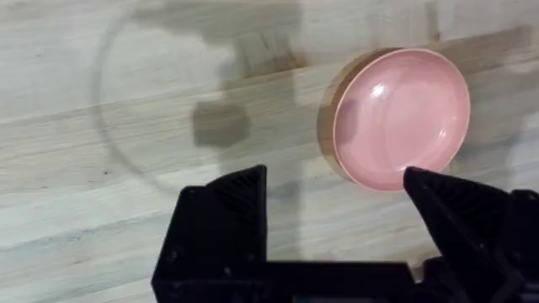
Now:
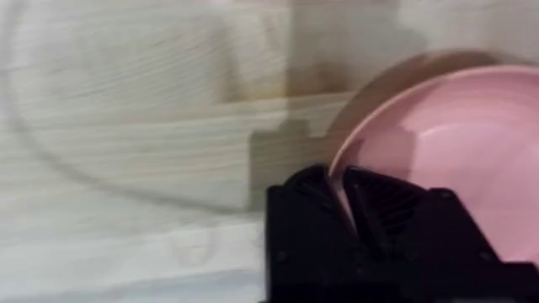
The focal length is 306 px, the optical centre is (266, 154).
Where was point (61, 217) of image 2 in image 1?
[154, 161]
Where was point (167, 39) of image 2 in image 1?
[214, 51]
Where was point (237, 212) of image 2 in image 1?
[256, 149]
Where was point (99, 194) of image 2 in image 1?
[177, 144]
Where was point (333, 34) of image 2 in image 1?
[295, 41]
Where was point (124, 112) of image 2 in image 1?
[192, 92]
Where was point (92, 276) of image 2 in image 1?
[170, 203]
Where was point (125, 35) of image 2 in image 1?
[193, 51]
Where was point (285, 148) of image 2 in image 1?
[279, 105]
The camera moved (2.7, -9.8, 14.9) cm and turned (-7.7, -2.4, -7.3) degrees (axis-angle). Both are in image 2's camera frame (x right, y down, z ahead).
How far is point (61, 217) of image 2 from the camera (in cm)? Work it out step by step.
Same point in image 1: (154, 161)
Lens distortion: small
Without the rotation = (154, 161) rotated by (7.7, 2.4, 7.3) degrees = (170, 107)
Parallax in y = 107 - 217 = -110 px
Pixels from centre = 107 - 154 = -47 px
Depth = (focal length * move down - pixels from centre * move ahead) / parallax = (306 * (-9.8) - (-47) * 14.9) / (-110) = (-2998.8 - (-700.3)) / (-110) = -2298.5 / (-110) = 20.9 cm
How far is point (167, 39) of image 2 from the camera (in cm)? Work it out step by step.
Same point in image 1: (214, 51)
Lens distortion: small
Without the rotation = (214, 51) rotated by (7.7, 2.4, 7.3) degrees = (241, -2)
Parallax in x = 241 - 167 = 74 px
Pixels from centre = 241 - 266 = -25 px
Depth = (focal length * move right - pixels from centre * move ahead) / parallax = (306 * 2.7 - (-25) * 14.9) / 74 = (826.2 - (-372.5)) / 74 = 1198.7 / 74 = 16.2 cm
